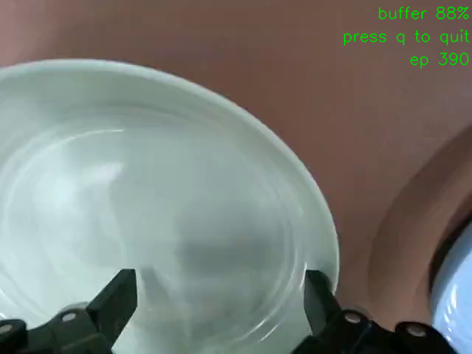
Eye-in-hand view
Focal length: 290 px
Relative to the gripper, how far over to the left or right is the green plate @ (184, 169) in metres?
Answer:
0.016 m left
